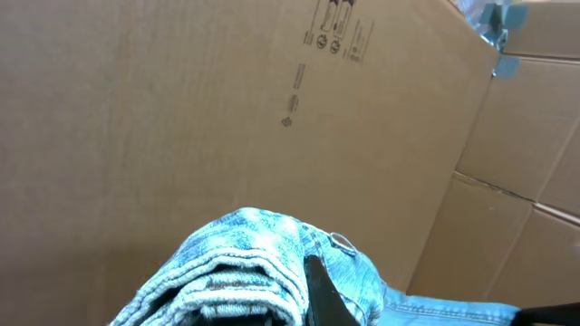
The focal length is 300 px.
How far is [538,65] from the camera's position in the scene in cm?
64.9

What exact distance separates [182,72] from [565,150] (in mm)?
770

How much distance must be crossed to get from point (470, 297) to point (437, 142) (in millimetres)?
436

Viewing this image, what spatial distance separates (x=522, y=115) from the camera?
0.672 meters

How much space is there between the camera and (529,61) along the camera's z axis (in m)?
0.661

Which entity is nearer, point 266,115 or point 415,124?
point 266,115

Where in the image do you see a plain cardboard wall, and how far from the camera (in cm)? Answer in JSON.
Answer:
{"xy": [181, 108], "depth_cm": 26.6}

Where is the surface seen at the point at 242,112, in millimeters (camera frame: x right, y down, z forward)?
(-51, -53, 308)

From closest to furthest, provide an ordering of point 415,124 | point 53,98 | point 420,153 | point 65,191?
1. point 53,98
2. point 65,191
3. point 415,124
4. point 420,153

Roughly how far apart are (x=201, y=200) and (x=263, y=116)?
114 millimetres

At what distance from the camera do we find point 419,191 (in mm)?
685

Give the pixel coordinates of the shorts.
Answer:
[241,271]

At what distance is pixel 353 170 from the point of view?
481 millimetres

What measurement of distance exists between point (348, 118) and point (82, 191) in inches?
12.70

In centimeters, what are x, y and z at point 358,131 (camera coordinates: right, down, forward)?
(10.2, -4.9, 44.7)

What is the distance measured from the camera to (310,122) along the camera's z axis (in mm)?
376

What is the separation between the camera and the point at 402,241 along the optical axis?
73.5 centimetres

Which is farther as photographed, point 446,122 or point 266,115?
point 446,122

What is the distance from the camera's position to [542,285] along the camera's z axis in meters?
0.651
